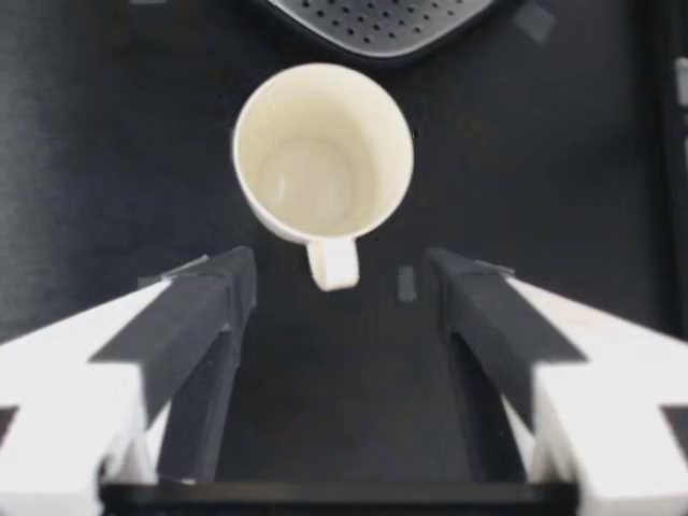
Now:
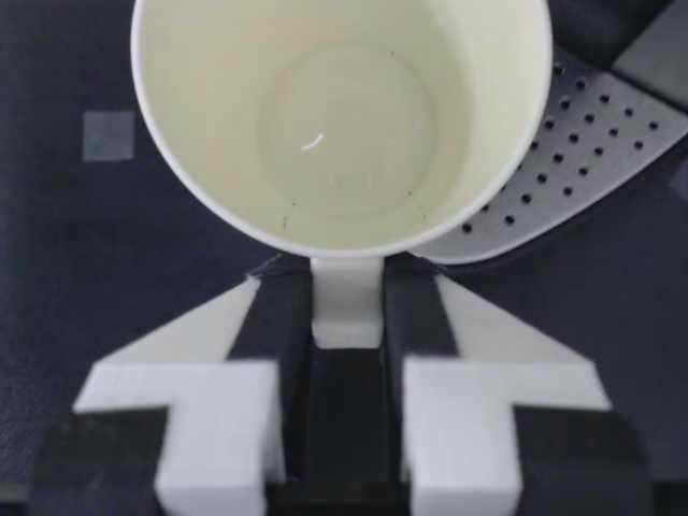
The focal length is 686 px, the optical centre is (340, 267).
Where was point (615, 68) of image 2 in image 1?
out of view
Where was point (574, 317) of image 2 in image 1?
[461, 105]
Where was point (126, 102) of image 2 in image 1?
out of view
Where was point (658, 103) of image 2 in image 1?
out of view
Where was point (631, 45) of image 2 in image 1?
out of view
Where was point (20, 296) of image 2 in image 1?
[99, 93]
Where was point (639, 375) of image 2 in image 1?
[501, 140]
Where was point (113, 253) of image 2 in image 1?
[161, 65]
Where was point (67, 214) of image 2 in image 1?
[127, 39]
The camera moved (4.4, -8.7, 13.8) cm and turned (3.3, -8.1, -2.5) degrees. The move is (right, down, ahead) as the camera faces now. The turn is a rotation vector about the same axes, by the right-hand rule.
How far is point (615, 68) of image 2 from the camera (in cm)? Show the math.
Same point in image 1: out of view, so can't triangulate
Estimated depth: about 23.5 cm
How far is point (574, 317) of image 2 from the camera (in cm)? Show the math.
Same point in image 1: (461, 105)
Lens distortion: small
Corrected for the turn = (461, 105) rotated by (-3.3, 8.1, 2.5) degrees = (569, 149)
Shift in y = 149 - 317 = -168 px
Pixels from centre = 149 - 267 = -118 px
Depth = (focal length * move down - pixels from centre * move ahead) / shift = (686 * (-8.7) - (-118) * 13.8) / (-168) = (-5968.2 - (-1628.4)) / (-168) = -4339.8 / (-168) = 25.8 cm
